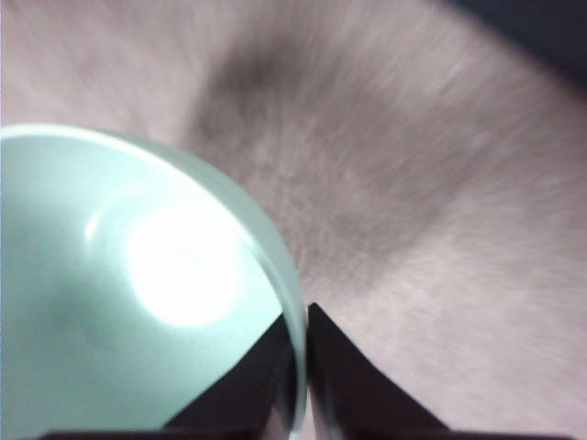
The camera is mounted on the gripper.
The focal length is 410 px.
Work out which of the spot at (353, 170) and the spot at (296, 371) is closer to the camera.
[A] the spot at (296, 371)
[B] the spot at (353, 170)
A
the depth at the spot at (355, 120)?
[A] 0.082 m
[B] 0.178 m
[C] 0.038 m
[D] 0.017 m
B
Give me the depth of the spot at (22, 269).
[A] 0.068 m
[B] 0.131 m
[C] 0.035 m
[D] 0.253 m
B
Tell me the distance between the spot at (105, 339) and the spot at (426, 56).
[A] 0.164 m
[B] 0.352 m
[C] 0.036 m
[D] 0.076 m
A
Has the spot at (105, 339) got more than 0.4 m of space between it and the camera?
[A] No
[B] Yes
A
